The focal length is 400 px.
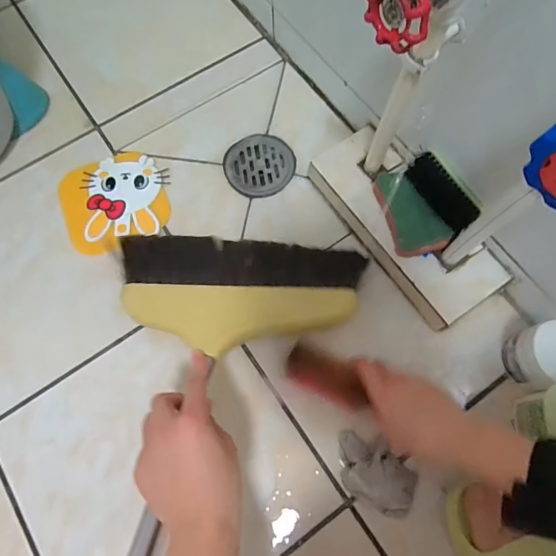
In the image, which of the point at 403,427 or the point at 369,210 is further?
the point at 369,210

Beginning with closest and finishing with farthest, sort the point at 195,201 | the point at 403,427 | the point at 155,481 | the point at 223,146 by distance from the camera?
the point at 155,481 < the point at 403,427 < the point at 195,201 < the point at 223,146

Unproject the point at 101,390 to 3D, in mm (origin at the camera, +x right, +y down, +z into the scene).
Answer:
(-213, 136, 487)

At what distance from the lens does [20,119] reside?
593 mm

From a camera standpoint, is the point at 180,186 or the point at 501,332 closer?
the point at 501,332

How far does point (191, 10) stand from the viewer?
2.203 ft

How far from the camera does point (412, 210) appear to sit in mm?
484

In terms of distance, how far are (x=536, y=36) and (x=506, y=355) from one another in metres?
0.328

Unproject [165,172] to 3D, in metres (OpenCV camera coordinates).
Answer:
(-0.163, -0.152, 0.582)

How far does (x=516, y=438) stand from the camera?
1.166 feet

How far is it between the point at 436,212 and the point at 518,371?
0.676ft

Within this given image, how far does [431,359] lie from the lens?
48.3 centimetres

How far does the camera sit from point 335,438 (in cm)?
46.6

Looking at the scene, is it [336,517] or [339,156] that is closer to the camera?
[336,517]

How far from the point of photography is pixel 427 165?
0.473 m

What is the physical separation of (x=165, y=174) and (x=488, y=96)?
16.29 inches

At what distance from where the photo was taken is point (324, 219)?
55.5 centimetres

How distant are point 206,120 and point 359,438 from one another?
0.506 meters

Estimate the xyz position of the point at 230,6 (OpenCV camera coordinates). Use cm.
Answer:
(-7.8, -45.2, 67.2)

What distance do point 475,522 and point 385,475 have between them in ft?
0.312

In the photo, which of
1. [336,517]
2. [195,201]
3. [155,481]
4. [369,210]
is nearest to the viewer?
[155,481]

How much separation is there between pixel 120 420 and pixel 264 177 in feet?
1.222

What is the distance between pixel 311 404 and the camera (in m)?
0.477
